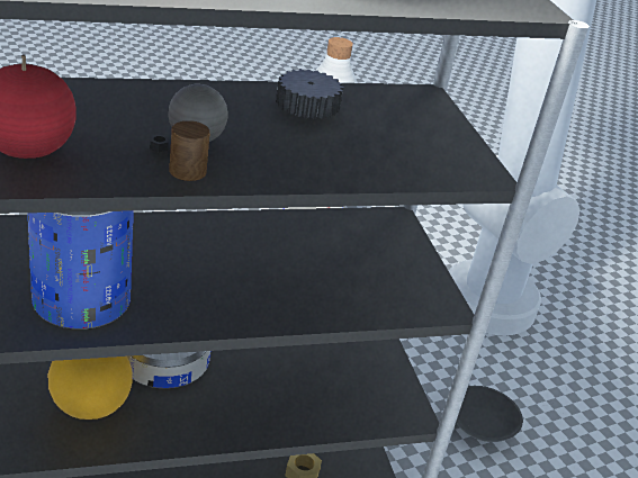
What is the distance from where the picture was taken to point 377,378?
86.6 cm

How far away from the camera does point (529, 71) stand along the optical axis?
3.209 feet

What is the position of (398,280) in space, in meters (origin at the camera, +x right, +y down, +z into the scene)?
(0.069, 0.036, 0.779)

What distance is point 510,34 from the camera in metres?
0.590

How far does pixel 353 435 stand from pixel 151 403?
0.182m

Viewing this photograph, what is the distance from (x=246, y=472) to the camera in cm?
91.5

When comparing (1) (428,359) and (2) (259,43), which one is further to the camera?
(2) (259,43)

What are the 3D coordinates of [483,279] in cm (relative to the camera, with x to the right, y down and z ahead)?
(21.2, 5.2, 116.4)

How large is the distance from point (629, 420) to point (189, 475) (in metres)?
0.532

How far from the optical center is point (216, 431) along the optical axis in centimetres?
78.1

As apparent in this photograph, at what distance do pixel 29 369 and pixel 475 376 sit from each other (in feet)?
1.778

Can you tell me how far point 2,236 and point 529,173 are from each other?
16.87 inches

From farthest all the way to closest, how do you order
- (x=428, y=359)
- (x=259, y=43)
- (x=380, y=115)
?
(x=259, y=43) → (x=428, y=359) → (x=380, y=115)

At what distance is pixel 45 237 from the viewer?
62.2 cm

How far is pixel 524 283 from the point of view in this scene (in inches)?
46.38

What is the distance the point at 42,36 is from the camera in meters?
1.709

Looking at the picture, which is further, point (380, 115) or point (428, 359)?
point (428, 359)

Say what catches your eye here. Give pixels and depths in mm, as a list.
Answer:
- bowl [488, 415]: 1045 mm
- gear [308, 93]: 710 mm
- cylinder [189, 150]: 602 mm
- ball [199, 108]: 630 mm
